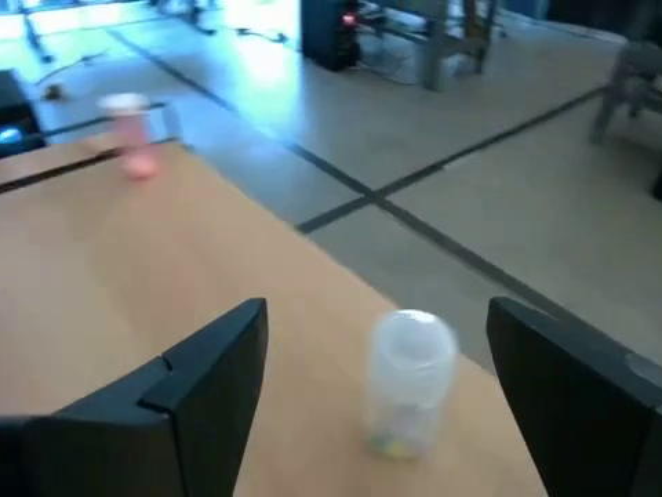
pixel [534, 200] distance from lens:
2.07 m
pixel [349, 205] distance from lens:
2.02 m
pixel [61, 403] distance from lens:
0.20 m
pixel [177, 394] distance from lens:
0.06 m
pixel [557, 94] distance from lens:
3.01 m
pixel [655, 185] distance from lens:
2.07 m
